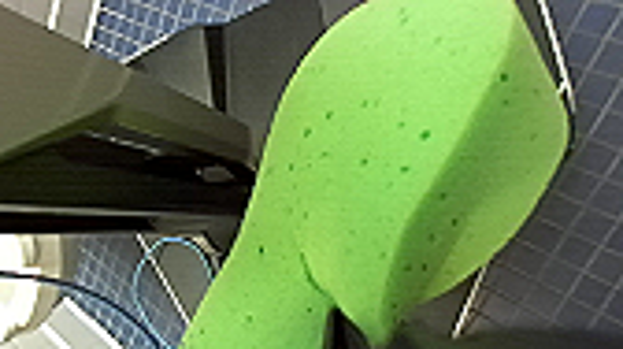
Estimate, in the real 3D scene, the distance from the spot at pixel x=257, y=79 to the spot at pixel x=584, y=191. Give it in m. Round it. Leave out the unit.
0.51
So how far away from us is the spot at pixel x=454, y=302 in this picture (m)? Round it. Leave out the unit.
0.35
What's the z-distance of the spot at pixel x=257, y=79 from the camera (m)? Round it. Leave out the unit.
0.49
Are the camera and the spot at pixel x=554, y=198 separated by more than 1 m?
Nope
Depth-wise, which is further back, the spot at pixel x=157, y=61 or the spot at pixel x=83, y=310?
spot at pixel x=83, y=310
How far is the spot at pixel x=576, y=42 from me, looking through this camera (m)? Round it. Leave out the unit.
0.46
